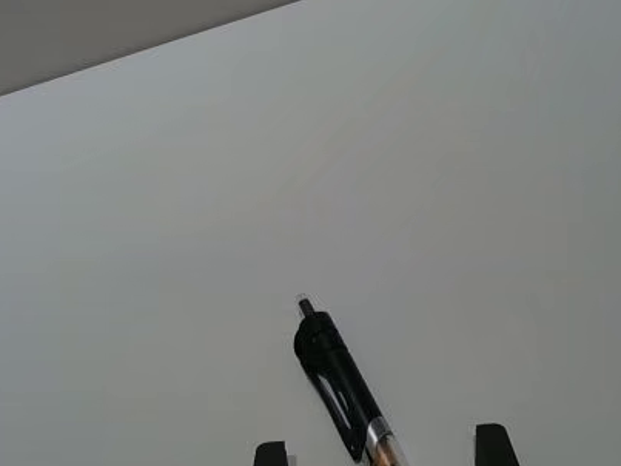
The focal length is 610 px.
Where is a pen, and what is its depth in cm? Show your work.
Position in the image: (319, 349)
Edge pixels: (353, 458), (393, 436)
Span in the image = sqrt((393 - 353)^2 + (458 - 436)^2) = 46 px
Actual span ≈ 1.4 cm
Distance from the camera = focal length * actual span / span in the image = 610 * 1.4 / 46 = 18.6 cm
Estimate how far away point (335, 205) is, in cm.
22.2
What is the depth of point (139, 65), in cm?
29.0
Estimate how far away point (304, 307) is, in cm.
20.0
